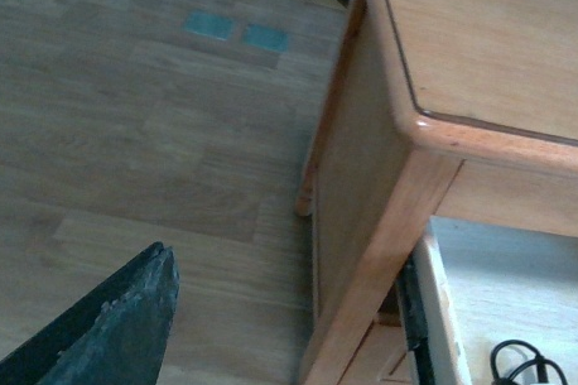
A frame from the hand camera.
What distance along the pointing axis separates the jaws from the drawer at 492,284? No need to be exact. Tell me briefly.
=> Something like 11in.
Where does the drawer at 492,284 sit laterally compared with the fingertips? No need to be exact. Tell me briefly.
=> From here, 6in right.
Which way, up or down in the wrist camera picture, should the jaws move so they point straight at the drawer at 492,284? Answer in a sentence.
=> The answer is down.
